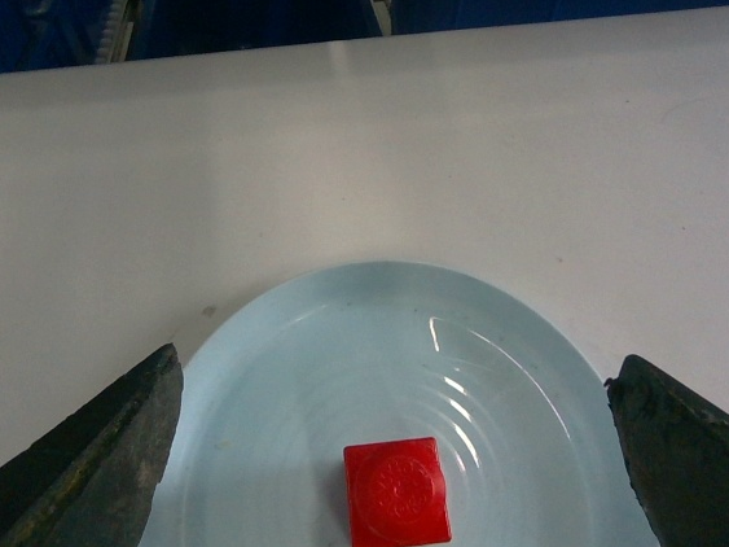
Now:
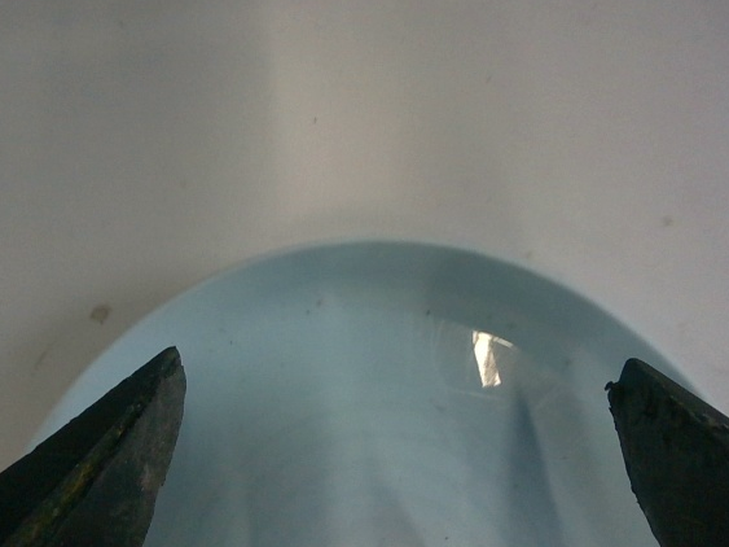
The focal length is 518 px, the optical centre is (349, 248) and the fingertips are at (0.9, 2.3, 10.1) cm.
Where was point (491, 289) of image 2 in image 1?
[453, 295]
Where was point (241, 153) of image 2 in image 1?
[296, 217]
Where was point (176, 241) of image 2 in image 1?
[256, 269]
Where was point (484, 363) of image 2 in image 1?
[450, 339]
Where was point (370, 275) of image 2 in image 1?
[381, 286]
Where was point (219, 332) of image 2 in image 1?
[285, 320]
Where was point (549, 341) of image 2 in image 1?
[490, 326]
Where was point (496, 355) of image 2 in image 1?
[457, 335]
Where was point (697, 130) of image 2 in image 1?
[576, 209]
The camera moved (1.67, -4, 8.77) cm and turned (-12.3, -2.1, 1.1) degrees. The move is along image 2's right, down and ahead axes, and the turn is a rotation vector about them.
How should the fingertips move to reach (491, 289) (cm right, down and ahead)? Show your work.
In image 1: (453, 295)
Lens distortion: small
Corrected for the turn = (453, 295) rotated by (12.3, 2.1, -1.1) degrees = (473, 181)
Disparity in y = 181 - 289 = -108 px
Pixels from centre = 181 - 248 = -67 px
Depth = (focal length · move down - pixels from centre · move ahead) / disparity = (518 · (-4) - (-67) · 8.77) / (-108) = (-2072 - (-587.59)) / (-108) = -1484.41 / (-108) = 13.7 cm
Right of the camera = (x - centre x) · depth / focal length = (491 - 349) · 13.7 / 518 = 3.8 cm
Down from the camera = (y - centre y) · depth / focal length = (289 - 248) · 13.7 / 518 = 1.1 cm
From the fingertips = (right, down, depth) - fingertips = (3.8, 1.1, 13.7) - (0.9, 2.3, 10.1) = (2.9, -1.2, 3.6) cm
Is that point where the fingertips would close? no
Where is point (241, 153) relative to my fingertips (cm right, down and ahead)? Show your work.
In image 1: (296, 217)
Lens distortion: small
Corrected for the turn = (296, 217) rotated by (12.3, 2.1, -1.1) degrees = (312, 103)
Disparity in x = 312 - 241 = 71 px
Pixels from centre = 312 - 349 = -37 px
Depth = (focal length · move right - pixels from centre · move ahead) / disparity = (518 · 1.67 - (-37) · 8.77) / 71 = (865.06 - (-324.49)) / 71 = 1189.55 / 71 = 16.8 cm
Right of the camera = (x - centre x) · depth / focal length = (241 - 349) · 16.8 / 518 = -3.5 cm
Down from the camera = (y - centre y) · depth / focal length = (153 - 248) · 16.8 / 518 = -3.1 cm
From the fingertips = (right, down, depth) - fingertips = (-3.5, -3.1, 16.8) - (0.9, 2.3, 10.1) = (-4.4, -5.4, 6.7) cm
Is that point where the fingertips would close? no
